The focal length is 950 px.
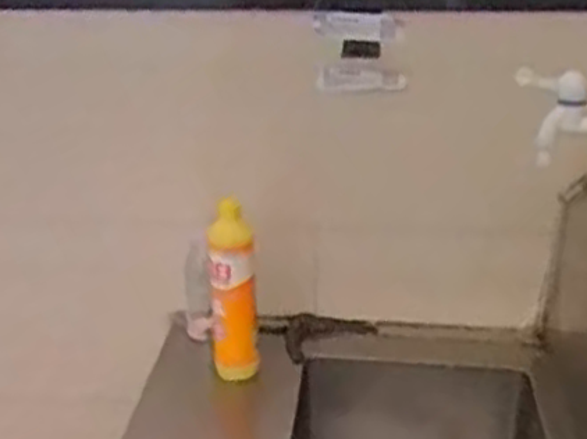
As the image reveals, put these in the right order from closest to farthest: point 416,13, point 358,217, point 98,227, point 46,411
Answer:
1. point 416,13
2. point 358,217
3. point 98,227
4. point 46,411

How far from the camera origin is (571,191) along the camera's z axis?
47.16 inches

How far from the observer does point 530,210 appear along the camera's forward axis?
121.8 cm

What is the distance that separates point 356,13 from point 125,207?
1.689 feet

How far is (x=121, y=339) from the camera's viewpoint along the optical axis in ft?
5.365

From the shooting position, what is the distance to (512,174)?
3.868ft

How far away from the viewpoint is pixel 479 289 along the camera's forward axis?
51.16 inches

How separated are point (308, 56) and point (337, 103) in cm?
8.2

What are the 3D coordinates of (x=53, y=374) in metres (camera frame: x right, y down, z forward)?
(-0.406, 0.263, 1.596)

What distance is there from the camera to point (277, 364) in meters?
1.279

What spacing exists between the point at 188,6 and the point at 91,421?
2.609 ft

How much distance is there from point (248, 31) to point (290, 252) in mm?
302

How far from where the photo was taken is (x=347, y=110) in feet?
4.055

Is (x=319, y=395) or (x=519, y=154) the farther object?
(x=319, y=395)

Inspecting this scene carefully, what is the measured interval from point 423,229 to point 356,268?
0.368 ft

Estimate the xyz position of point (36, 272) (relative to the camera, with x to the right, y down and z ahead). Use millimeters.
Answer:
(-399, 83, 1467)

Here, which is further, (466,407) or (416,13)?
(466,407)

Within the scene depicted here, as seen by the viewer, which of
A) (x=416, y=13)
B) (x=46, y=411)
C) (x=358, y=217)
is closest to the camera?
(x=416, y=13)

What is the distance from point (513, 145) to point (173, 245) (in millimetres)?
609

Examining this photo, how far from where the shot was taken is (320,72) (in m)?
1.200

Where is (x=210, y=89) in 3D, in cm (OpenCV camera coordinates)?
(-11.4, -17.8, 130.4)

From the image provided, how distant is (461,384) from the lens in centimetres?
131.8

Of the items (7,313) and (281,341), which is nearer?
(281,341)
